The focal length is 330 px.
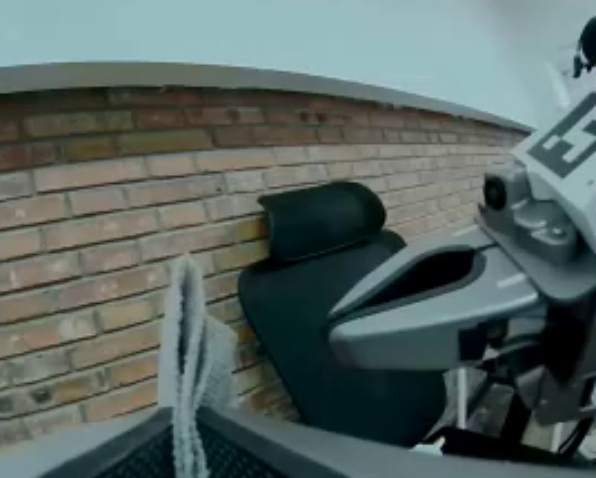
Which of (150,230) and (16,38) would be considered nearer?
(16,38)

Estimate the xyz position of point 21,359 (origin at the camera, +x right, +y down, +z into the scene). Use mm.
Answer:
(-470, 221, 430)

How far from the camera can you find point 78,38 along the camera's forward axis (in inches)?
16.87

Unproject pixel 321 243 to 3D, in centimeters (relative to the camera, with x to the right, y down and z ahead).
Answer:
(5.0, 0.9, 74.8)

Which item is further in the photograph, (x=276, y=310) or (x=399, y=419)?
(x=399, y=419)

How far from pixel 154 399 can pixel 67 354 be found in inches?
8.03

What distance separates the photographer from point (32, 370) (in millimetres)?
441

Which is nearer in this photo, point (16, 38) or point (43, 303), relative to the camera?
point (16, 38)

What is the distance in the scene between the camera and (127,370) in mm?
563

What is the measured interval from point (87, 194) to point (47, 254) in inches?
5.56

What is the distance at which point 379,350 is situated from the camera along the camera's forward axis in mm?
168

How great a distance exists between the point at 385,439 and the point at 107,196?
79.8 cm

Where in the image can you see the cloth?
(187, 354)

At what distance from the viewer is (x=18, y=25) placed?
0.36m

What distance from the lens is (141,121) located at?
0.63 m

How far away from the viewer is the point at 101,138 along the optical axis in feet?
1.87

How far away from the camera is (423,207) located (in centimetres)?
133.1

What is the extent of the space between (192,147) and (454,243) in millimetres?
632
